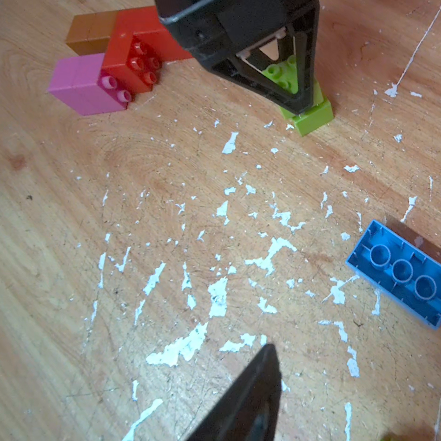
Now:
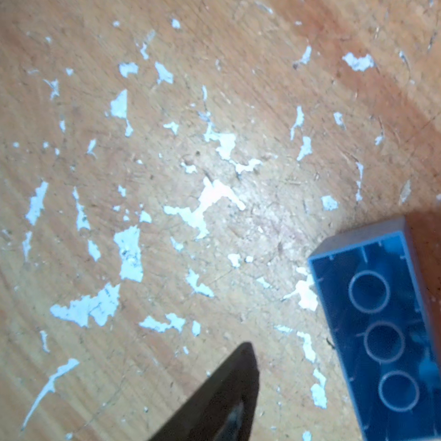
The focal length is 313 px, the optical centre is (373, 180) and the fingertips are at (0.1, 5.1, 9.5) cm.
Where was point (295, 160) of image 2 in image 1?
[324, 217]
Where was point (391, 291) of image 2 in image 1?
[391, 252]
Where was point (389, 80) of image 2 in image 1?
[367, 173]
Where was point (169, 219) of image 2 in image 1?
[248, 267]
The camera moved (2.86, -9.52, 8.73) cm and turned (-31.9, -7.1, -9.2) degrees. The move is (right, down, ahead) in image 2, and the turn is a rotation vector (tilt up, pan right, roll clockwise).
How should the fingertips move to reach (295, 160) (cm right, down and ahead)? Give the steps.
Same point in image 1: (324, 217)
Lens distortion: small
With the camera's turn undone = (324, 217) rotated by (31.9, 7.1, 9.2) degrees = (371, 28)
Shift in y = 28 − 160 = -132 px
Pixels from centre = 28 − 180 = -152 px
Depth = (focal length × move down − pixels from centre × move ahead) / shift = (313 × (-9.52) − (-152) × 8.73) / (-132) = (-2979.76 − (-1326.96)) / (-132) = -1652.8 / (-132) = 12.5 cm
Right of the camera = (x − centre x) × depth / focal length = (295 − 373) × 12.5 / 313 = -3.1 cm
Down from the camera = (y − centre y) × depth / focal length = (160 − 180) × 12.5 / 313 = -0.8 cm
From the fingertips = (right, down, depth) − fingertips = (-3.1, -0.8, 12.5) − (0.1, 5.1, 9.5) = (-3.2, -5.9, 3.0) cm
Between the fingers? no
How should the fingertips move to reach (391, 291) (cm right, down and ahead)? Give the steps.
Same point in image 1: (391, 252)
Lens distortion: small
With the camera's turn undone = (391, 252) rotated by (31.9, 7.1, 9.2) degrees = (435, 78)
Shift in y = 78 − 291 = -213 px
Pixels from centre = 78 − 180 = -102 px
Depth = (focal length × move down − pixels from centre × move ahead) / shift = (313 × (-9.52) − (-102) × 8.73) / (-213) = (-2979.76 − (-890.46)) / (-213) = -2089.3 / (-213) = 9.8 cm
Right of the camera ≈ 0.6 cm
Down from the camera ≈ 3.2 cm
From the fingertips = (right, down, depth) − fingertips = (0.6, 3.2, 9.8) − (0.1, 5.1, 9.5) = (0.5, -1.9, 0.3) cm
Between the fingers? maybe
